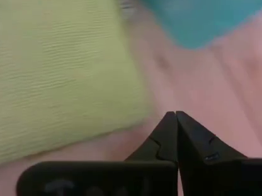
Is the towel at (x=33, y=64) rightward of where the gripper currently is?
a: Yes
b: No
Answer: b
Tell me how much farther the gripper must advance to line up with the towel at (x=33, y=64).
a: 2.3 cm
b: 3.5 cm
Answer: a
